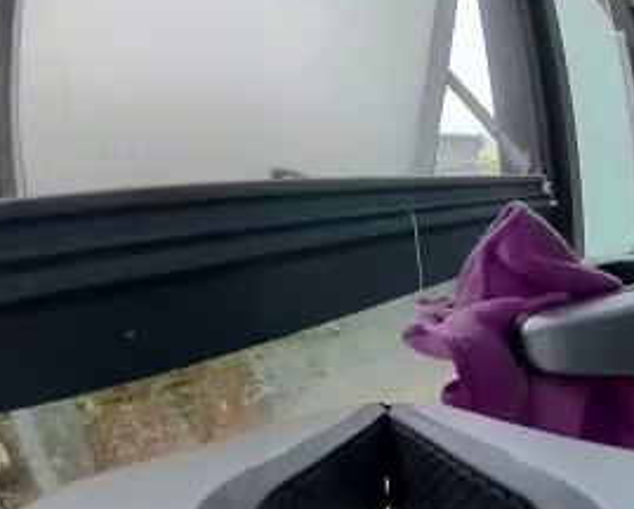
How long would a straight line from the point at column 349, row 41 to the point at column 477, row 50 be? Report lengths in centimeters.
about 29.2 cm
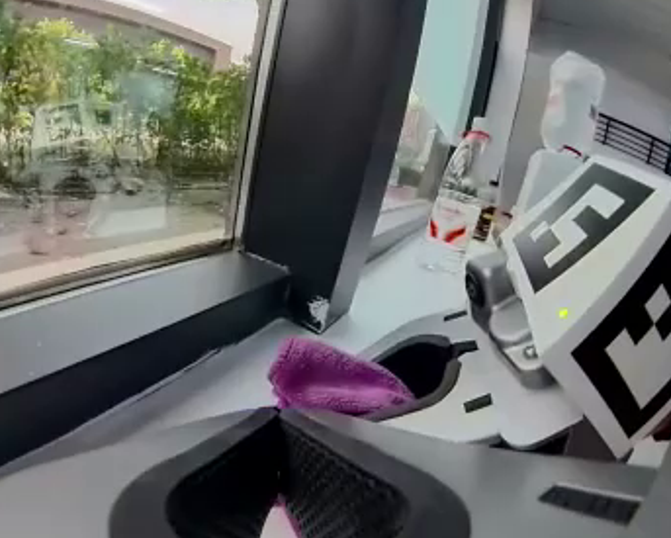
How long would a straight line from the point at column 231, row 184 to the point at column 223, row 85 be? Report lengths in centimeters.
about 9.6 cm
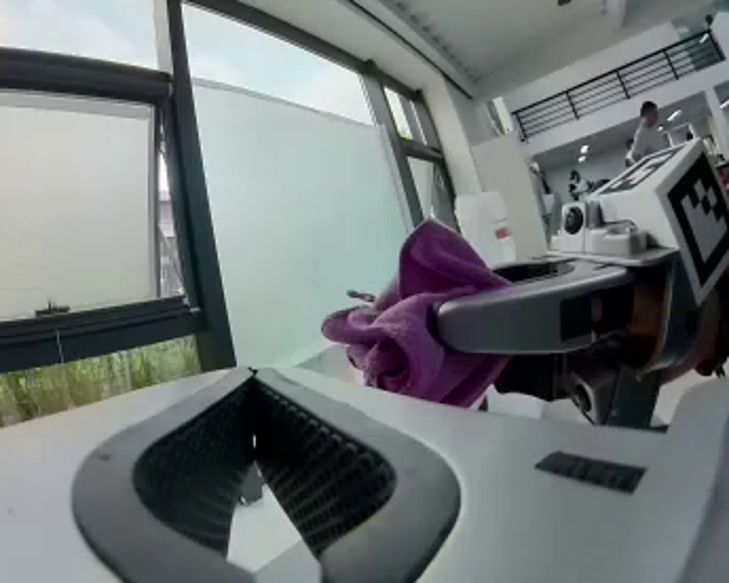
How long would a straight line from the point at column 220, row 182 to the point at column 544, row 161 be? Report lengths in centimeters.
about 309.5 cm
